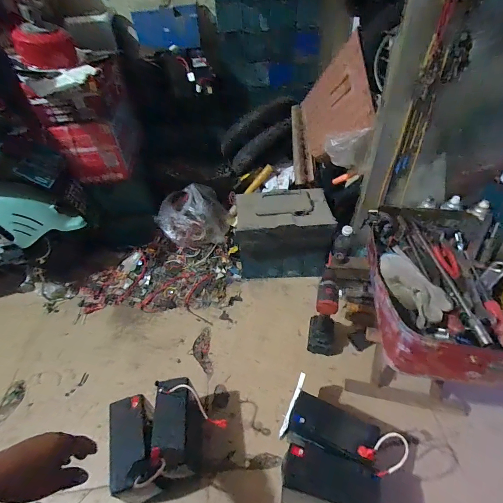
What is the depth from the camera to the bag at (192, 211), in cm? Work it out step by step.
Opposite edges: (155, 217), (227, 217)
True size across the line of sight ≈ 28.5 cm
Apparent size = 227 − 155 = 72 px
Focal length ≈ 300 px
Depth = focal length × true size ÷ apparent size = 300 × 28.5 ÷ 72 = 118.8 cm
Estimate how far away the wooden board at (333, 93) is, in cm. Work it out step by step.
Opposite edges: (356, 31), (315, 157)
True size across the line of sight ≈ 41.9 cm
Apparent size = √((356 − 315)² + (157 − 31)²) = 133 px
Depth = focal length × true size ÷ apparent size = 300 × 41.9 ÷ 133 = 94.5 cm
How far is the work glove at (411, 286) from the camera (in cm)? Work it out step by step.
Opposite edges: (385, 252), (440, 322)
True size across the line of sight ≈ 17.2 cm
Apparent size = √((440 − 385)² + (322 − 252)²) = 89 px
Depth = focal length × true size ÷ apparent size = 300 × 17.2 ÷ 89 = 58.0 cm
